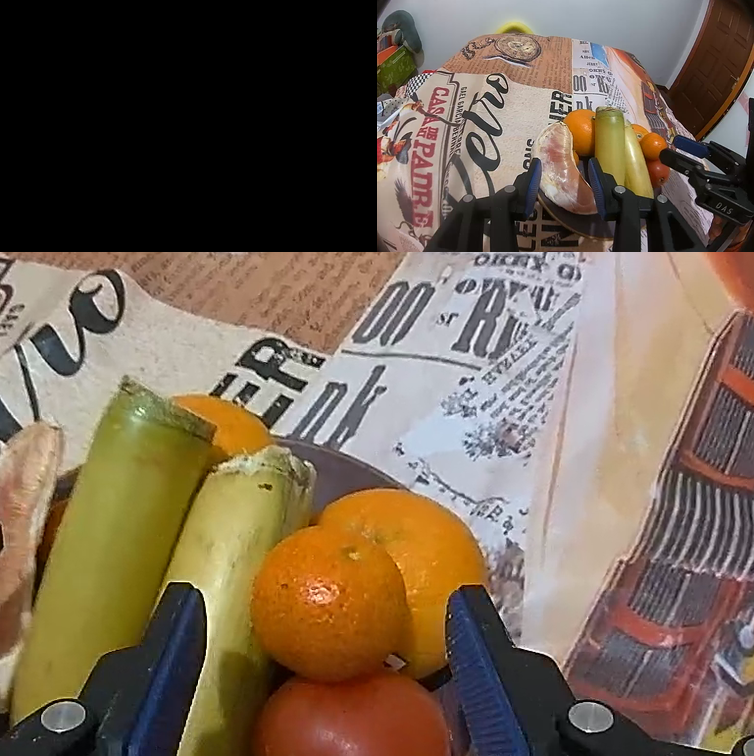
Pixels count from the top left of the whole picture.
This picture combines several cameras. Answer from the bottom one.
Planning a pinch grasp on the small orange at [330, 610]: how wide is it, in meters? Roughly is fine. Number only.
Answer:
0.04
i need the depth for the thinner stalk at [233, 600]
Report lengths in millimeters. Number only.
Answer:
151
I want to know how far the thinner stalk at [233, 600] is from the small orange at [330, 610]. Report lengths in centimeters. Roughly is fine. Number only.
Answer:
3
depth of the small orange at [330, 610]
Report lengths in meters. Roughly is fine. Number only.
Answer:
0.13
